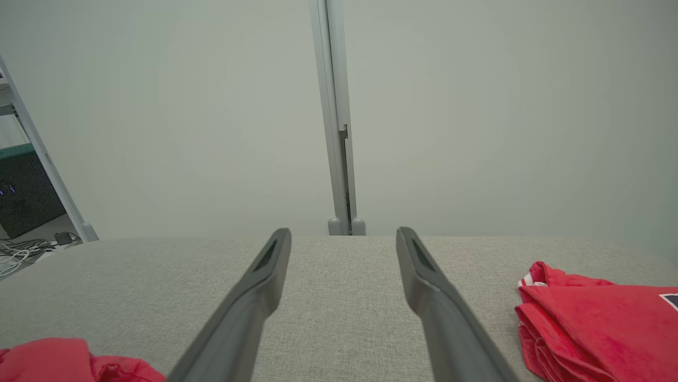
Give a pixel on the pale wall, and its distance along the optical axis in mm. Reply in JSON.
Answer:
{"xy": [159, 106], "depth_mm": 727}

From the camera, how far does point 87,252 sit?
486 mm

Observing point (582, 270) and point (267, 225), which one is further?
point (267, 225)

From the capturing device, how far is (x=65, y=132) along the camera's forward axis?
2.679 feet

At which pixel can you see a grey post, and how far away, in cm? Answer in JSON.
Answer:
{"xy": [339, 133], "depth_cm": 68.4}

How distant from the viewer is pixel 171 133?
75.8cm

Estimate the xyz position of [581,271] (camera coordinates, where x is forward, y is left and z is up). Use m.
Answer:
(0.300, -0.289, -0.070)

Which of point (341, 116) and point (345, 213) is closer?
point (341, 116)

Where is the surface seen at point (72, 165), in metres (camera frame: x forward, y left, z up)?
(0.871, 0.923, 0.163)

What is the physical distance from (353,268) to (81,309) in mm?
345

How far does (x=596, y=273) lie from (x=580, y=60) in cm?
49.6

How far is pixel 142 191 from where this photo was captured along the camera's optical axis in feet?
2.845

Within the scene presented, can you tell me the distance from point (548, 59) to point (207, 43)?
0.782 m

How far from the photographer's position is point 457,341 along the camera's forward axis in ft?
0.200

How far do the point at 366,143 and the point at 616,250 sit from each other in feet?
1.682

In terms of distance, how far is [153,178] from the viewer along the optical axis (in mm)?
836

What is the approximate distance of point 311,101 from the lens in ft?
2.151

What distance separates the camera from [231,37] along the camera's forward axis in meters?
0.621

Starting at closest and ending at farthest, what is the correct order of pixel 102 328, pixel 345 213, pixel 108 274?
pixel 102 328 → pixel 108 274 → pixel 345 213
